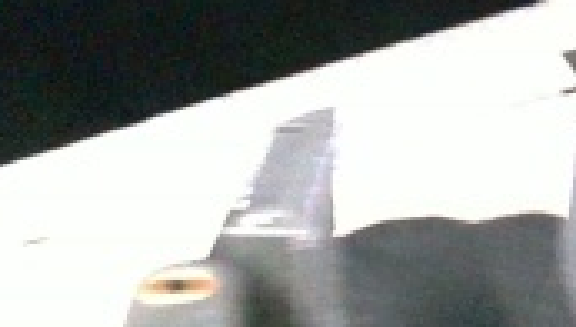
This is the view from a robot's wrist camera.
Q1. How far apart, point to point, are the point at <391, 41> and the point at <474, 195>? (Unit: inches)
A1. Approximately 32 inches

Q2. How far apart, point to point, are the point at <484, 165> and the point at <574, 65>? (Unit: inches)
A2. Approximately 32 inches

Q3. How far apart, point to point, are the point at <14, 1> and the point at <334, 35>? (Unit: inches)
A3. Approximately 19 inches

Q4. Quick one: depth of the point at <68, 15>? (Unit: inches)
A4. Approximately 41 inches

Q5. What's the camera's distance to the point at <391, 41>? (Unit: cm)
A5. Approximately 123 centimetres

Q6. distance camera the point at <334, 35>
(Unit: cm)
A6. Approximately 119 centimetres

